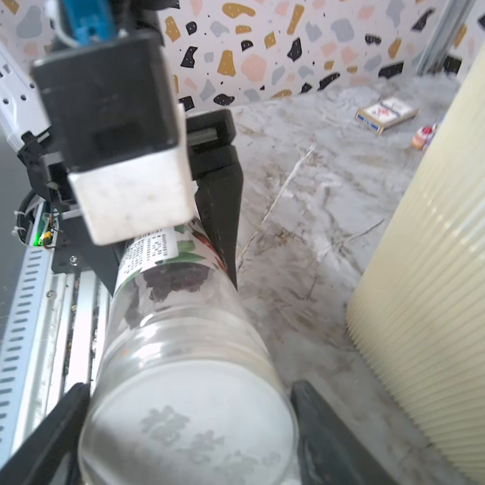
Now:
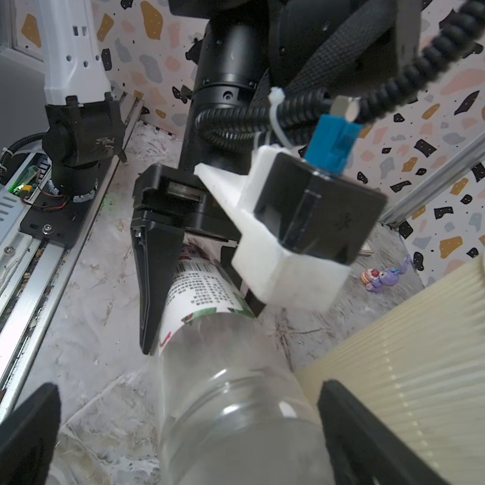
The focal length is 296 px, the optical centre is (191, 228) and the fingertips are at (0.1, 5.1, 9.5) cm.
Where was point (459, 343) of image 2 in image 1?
out of view
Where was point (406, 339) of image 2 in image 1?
[444, 176]
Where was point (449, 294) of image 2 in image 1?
[470, 92]
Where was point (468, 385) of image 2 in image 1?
out of view
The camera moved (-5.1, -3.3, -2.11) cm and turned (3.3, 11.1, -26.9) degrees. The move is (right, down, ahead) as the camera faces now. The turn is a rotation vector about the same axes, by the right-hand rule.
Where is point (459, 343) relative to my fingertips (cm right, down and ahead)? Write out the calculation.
In image 1: out of view, so can't triangulate
Depth ≈ 18.2 cm
Right of the camera ≈ 16.5 cm
Down from the camera ≈ 6.6 cm
Offset = (right, down, depth) - fingertips = (16.5, 6.6, 18.2) - (0.1, 5.1, 9.5) = (16.4, 1.5, 8.7) cm
Between the fingers? no
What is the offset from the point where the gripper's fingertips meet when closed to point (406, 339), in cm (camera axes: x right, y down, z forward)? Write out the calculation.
In image 1: (444, 176)
Lens distortion: small
Corrected for the turn = (444, 176) rotated by (-3.3, -11.1, 26.9) degrees = (353, 291)
Parallax in x = 353 - 406 = -53 px
Pixels from centre = 353 - 191 = 162 px
Depth = (focal length * move right - pixels from centre * move ahead) / parallax = (296 * (-5.1) - 162 * (-2.11)) / (-53) = (-1509.6 - (-341.82)) / (-53) = -1167.78 / (-53) = 22.0 cm
Right of the camera ≈ 16.0 cm
Down from the camera ≈ 7.8 cm
Offset = (right, down, depth) - fingertips = (16.0, 7.8, 22.0) - (0.1, 5.1, 9.5) = (15.9, 2.7, 12.5) cm
Between the fingers? no
